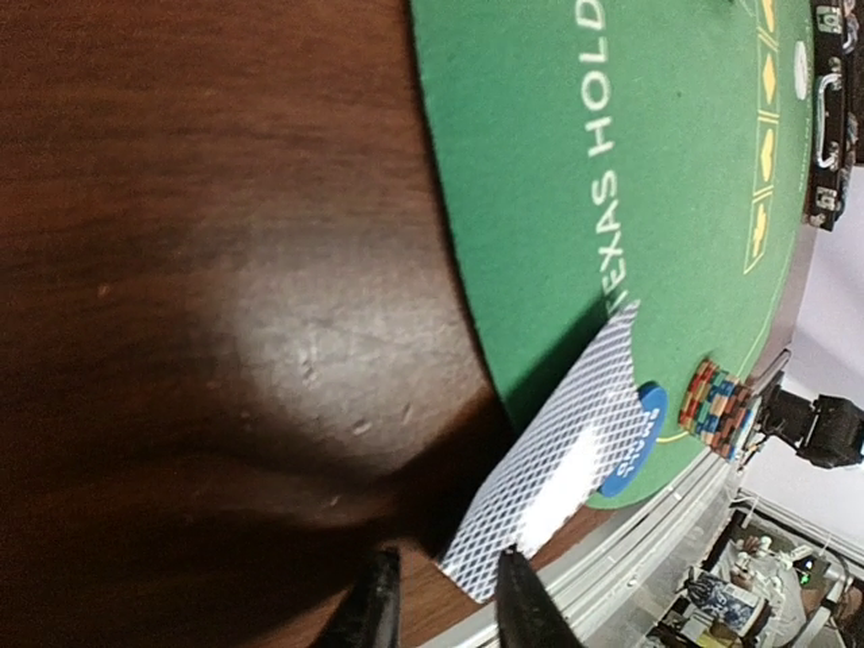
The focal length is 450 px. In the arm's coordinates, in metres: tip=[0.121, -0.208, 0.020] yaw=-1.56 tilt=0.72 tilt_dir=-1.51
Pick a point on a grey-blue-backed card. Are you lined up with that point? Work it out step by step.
Grey-blue-backed card: at (567, 470)
Going straight down, the gripper lands at: (415, 539)
Gap right in the picture ≈ 0.046 m
Gap up in the picture ≈ 0.003 m
Picture right, in the arm's axes = (cos(yaw), sin(yaw)) = (cos(-1.56), sin(-1.56)) = (0.011, -1.000)
Picture up, in the arm's axes = (-sin(yaw), cos(yaw)) = (1.000, 0.011)
Move = gap right × picture right + gap up × picture up = 0.046 × (0.011, -1.000) + 0.003 × (1.000, 0.011) = (0.004, -0.046) m
Target = tip + move = (0.121, -0.208) + (0.004, -0.046) = (0.125, -0.254) m
Length of the move = √(0.004² + (-0.046)²) = 0.046 m
Lined up (within 0.02 m)? 0.046 ≥ 0.02, so no
